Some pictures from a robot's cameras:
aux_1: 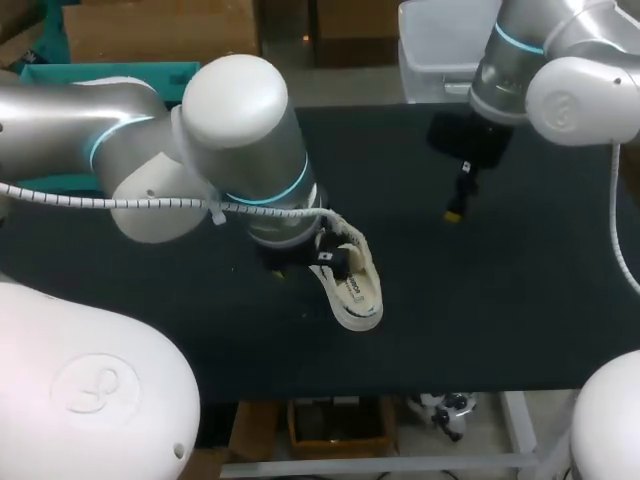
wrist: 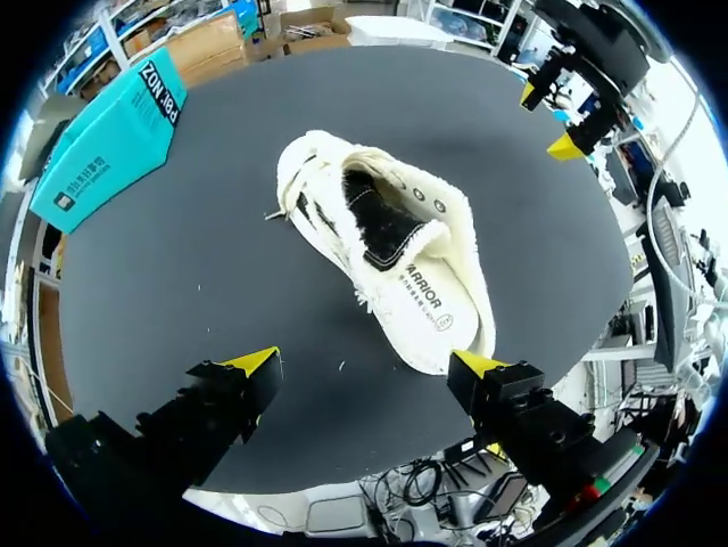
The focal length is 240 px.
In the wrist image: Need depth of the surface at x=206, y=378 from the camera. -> 7.0 centimeters.
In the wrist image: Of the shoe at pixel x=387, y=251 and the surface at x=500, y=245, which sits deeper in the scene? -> The surface at x=500, y=245.
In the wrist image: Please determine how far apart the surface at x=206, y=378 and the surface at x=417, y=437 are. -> 19.9 centimeters.
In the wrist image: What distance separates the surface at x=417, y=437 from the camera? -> 18.5 centimeters.
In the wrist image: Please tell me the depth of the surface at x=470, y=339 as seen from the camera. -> 17.2 centimeters.
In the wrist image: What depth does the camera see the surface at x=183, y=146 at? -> 26.0 centimeters.
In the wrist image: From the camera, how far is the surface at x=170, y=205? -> 23.1 centimeters.
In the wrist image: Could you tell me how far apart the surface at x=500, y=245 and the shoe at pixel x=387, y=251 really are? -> 18.0 centimeters.
